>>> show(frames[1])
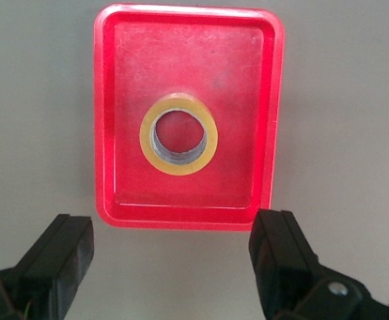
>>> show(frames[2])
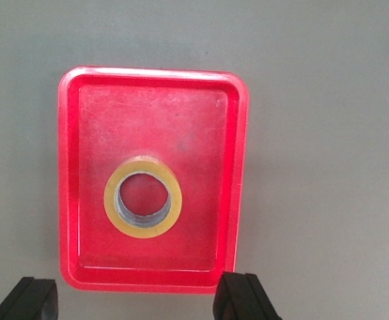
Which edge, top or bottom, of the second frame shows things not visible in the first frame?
Top.
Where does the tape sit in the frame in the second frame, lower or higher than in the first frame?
Lower.
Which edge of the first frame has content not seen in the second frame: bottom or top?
Bottom.
